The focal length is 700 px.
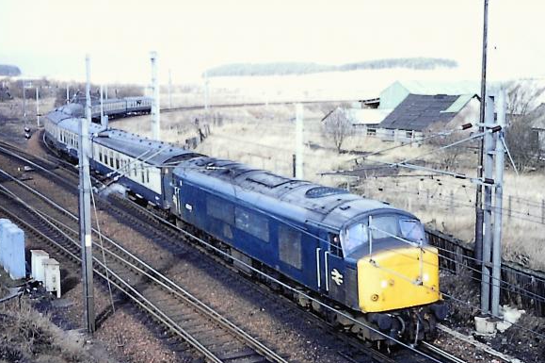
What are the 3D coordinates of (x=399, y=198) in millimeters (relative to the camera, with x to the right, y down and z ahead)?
(5823, 777, 31928)

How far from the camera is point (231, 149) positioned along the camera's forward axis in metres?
50.6

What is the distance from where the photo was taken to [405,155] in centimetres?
4626

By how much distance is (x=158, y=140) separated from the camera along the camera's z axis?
106 feet

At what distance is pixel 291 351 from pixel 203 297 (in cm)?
449

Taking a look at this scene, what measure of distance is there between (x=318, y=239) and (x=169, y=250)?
9.43 meters

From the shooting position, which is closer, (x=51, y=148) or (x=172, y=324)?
(x=172, y=324)

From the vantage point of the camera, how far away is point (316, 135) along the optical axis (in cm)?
5831

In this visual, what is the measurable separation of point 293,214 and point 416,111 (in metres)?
35.8

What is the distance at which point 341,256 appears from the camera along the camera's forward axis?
14.9m

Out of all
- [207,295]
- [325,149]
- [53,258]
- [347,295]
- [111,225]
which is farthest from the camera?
[325,149]

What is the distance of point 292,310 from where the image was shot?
690 inches

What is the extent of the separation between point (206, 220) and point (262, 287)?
398cm

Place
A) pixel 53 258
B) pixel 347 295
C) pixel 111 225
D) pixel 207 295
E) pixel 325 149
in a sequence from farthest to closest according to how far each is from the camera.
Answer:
pixel 325 149 → pixel 111 225 → pixel 53 258 → pixel 207 295 → pixel 347 295

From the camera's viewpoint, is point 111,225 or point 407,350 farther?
point 111,225

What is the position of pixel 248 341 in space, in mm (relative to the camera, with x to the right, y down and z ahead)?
(-549, 3595, 15705)

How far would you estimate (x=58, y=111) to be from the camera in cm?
5259

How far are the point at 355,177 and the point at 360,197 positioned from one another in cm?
1813

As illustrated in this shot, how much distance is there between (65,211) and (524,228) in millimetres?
18330

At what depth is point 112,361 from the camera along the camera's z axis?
15.0 meters

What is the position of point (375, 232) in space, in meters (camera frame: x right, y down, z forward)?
(2.25, 1.11, 15.27)

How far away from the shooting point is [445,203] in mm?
30991
